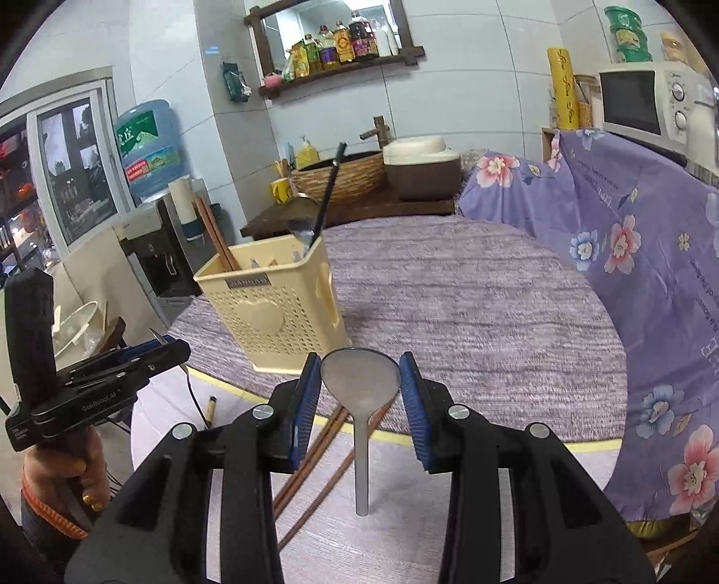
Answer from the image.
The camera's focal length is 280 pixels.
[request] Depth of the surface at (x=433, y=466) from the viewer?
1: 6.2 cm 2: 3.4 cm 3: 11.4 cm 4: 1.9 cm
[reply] 1
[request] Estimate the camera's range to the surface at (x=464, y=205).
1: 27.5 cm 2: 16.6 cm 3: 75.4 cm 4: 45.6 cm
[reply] 3
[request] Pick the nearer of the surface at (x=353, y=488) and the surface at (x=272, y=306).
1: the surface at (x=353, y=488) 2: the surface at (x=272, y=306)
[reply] 1
